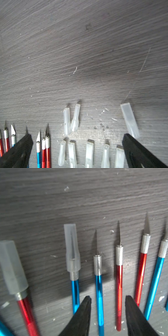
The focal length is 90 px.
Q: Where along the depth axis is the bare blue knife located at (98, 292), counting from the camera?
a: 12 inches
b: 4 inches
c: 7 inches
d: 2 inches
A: b
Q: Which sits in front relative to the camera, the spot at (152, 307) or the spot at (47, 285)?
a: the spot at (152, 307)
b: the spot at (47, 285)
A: b
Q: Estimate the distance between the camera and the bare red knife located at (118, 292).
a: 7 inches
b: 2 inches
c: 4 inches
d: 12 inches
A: c
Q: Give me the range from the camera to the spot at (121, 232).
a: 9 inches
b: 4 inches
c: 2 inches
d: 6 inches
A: b
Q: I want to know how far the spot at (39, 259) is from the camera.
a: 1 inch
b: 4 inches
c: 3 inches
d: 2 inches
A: b
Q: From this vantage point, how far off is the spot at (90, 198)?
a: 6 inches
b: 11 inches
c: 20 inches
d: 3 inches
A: d
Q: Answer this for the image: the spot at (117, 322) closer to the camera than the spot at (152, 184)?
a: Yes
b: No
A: b
